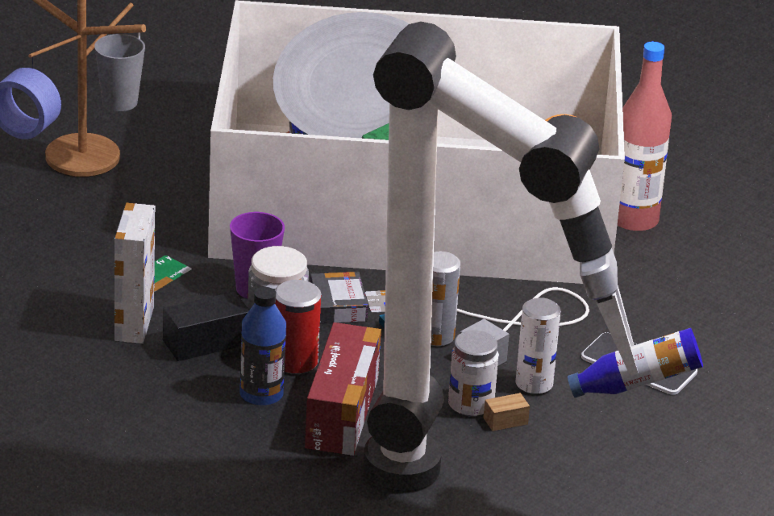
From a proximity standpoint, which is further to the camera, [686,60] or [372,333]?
[686,60]

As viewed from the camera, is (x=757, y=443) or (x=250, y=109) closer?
(x=757, y=443)

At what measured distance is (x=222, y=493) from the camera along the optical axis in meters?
3.915

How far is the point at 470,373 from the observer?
4.043 m

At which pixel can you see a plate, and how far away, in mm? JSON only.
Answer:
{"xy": [335, 75], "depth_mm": 4496}

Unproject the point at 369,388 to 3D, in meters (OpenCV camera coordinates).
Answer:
(-0.024, 0.180, 4.070)

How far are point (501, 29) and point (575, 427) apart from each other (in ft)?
2.598

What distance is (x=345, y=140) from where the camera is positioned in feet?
13.998

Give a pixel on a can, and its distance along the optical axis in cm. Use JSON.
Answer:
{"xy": [444, 297], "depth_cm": 417.6}

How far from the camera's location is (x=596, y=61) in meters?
4.624

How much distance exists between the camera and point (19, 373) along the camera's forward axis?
4118mm

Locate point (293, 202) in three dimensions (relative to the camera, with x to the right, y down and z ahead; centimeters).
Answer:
(-13.7, -8.1, 432.9)

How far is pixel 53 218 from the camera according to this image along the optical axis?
4456mm

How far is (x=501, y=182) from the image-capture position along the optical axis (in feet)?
14.085

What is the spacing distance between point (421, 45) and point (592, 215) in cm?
30.7

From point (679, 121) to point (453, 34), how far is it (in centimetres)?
43.6

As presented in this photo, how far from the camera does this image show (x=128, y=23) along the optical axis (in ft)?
16.323

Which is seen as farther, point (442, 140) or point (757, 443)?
point (442, 140)

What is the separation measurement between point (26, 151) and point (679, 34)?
46.02 inches
